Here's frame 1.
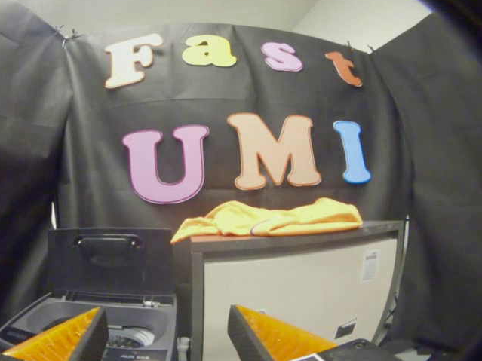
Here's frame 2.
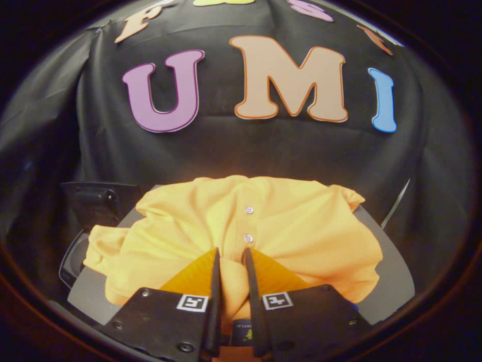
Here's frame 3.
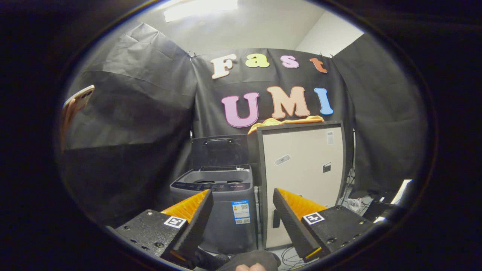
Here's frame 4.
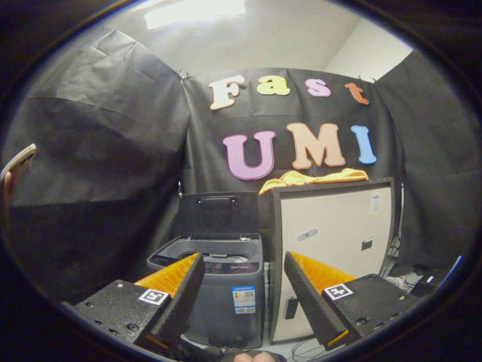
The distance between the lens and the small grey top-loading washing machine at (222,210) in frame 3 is 41.8cm.
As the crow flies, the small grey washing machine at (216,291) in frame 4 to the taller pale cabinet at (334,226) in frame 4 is 37.8cm.
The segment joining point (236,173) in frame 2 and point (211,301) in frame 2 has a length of 44.9cm.
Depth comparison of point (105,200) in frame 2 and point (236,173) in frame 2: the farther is point (236,173) in frame 2.
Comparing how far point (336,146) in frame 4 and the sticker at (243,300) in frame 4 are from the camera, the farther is point (336,146) in frame 4.
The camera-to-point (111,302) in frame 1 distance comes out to 49.0cm.
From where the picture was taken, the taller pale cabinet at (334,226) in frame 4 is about 33.5cm away.
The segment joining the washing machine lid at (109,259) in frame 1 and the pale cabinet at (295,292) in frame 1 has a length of 45.8cm.
